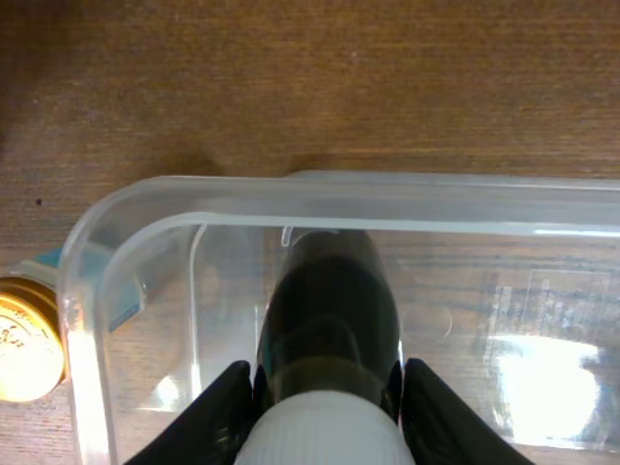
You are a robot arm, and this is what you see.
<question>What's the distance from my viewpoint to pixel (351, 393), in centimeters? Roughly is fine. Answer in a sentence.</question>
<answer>The range from the camera to pixel (351, 393) is 8 cm.</answer>
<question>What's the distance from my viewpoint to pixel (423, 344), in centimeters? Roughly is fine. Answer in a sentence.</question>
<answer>The range from the camera to pixel (423, 344) is 17 cm.</answer>
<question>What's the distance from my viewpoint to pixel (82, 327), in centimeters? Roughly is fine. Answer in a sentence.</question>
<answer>The range from the camera to pixel (82, 327) is 7 cm.</answer>
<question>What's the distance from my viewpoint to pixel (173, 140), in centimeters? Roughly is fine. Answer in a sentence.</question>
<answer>The range from the camera to pixel (173, 140) is 16 cm.</answer>
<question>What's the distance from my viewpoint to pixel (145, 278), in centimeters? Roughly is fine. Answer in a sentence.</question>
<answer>The range from the camera to pixel (145, 278) is 18 cm.</answer>
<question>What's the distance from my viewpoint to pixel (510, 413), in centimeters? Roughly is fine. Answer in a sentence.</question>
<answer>The range from the camera to pixel (510, 413) is 17 cm.</answer>
